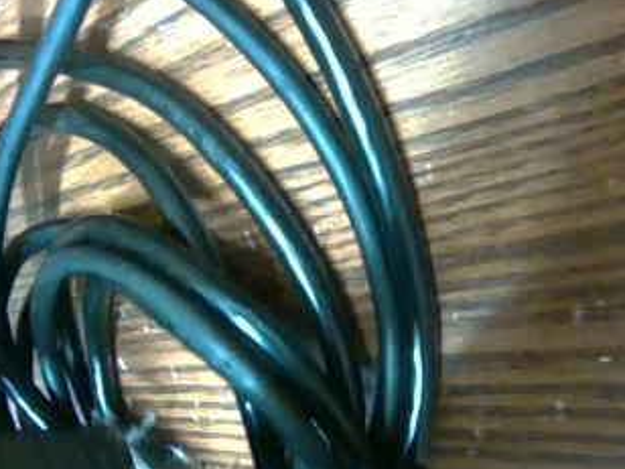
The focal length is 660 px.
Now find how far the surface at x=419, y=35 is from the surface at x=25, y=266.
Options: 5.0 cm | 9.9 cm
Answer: 9.9 cm
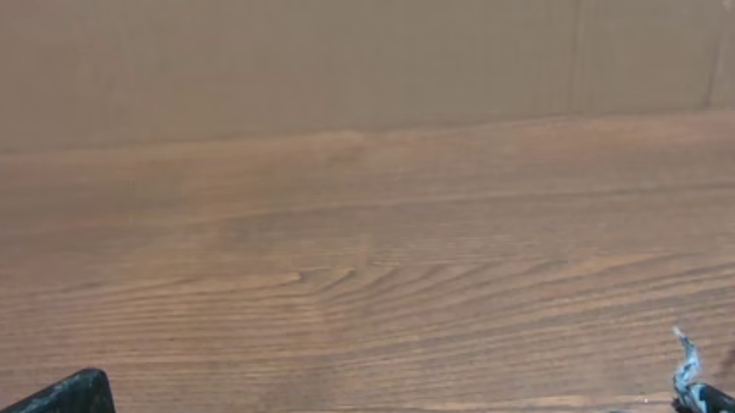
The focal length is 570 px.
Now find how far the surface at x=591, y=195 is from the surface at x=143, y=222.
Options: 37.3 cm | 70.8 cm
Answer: 37.3 cm
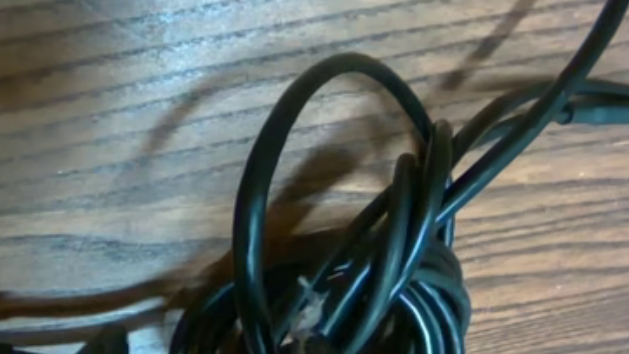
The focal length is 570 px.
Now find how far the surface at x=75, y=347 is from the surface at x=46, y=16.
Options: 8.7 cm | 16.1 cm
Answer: 8.7 cm
